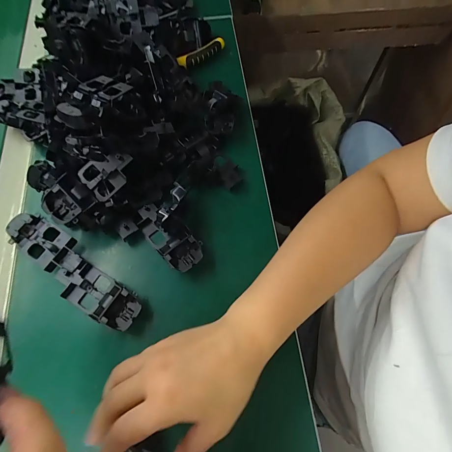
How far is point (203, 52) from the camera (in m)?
0.43
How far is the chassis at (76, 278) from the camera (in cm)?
31.8
